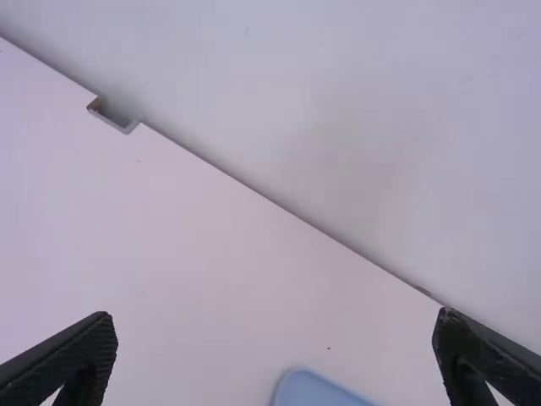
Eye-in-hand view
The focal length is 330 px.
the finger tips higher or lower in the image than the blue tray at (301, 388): Higher
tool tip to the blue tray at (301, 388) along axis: 19.1 cm
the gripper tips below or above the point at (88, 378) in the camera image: Above
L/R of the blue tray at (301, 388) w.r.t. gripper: Right
